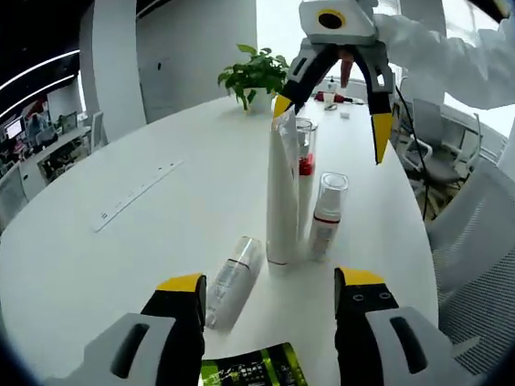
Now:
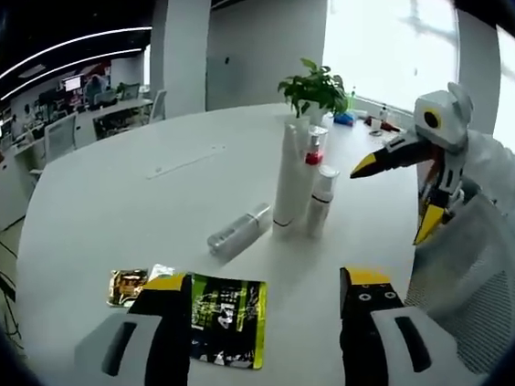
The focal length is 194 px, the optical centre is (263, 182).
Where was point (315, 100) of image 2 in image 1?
[261, 86]
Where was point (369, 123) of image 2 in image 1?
[320, 99]
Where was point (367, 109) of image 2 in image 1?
hidden
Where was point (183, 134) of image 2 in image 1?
[124, 159]
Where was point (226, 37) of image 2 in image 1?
[156, 43]
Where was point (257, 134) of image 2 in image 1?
[206, 138]
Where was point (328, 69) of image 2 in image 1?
[268, 51]
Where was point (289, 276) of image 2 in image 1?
[313, 322]
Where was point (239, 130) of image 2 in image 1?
[185, 137]
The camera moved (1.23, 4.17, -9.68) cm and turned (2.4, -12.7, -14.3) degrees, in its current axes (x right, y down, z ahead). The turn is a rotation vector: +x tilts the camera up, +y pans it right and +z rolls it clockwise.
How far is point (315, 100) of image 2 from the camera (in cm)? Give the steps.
In image 1: (261, 86)
Lens distortion: too large to triangulate
Depth by eye ~ 91.7 cm
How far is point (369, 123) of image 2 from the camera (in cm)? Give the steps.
In image 1: (320, 99)
Lens distortion: too large to triangulate
Depth by eye ~ 125.9 cm
